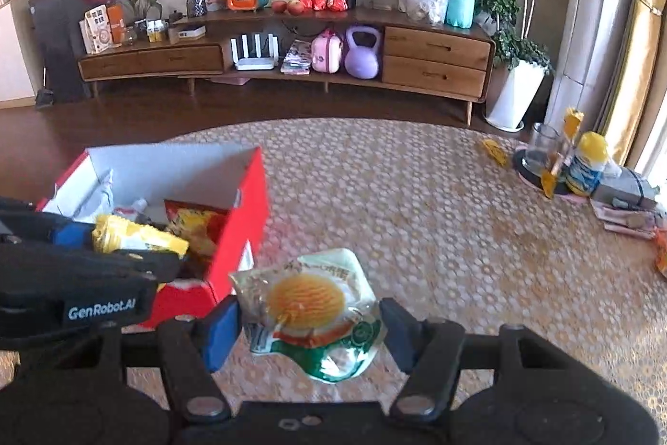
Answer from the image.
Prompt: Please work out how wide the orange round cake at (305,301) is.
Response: 2.9 centimeters

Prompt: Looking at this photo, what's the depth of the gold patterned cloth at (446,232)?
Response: 46.2 centimeters

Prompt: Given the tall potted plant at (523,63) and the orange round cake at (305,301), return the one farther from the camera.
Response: the tall potted plant

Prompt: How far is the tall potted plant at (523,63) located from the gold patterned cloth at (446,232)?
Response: 137.4 centimeters

